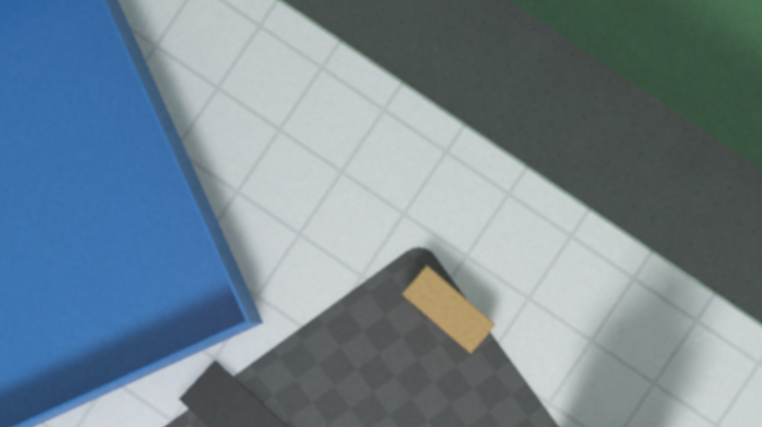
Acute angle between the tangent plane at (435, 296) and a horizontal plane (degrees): 0°
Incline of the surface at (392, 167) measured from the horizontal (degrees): 0°
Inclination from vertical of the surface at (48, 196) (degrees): 90°
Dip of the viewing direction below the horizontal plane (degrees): 83°
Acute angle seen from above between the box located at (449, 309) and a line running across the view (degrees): 41°
